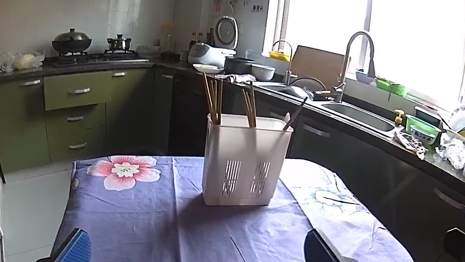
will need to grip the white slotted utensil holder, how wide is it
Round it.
14 cm

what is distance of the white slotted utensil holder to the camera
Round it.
44 cm

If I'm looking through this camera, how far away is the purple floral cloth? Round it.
36 cm

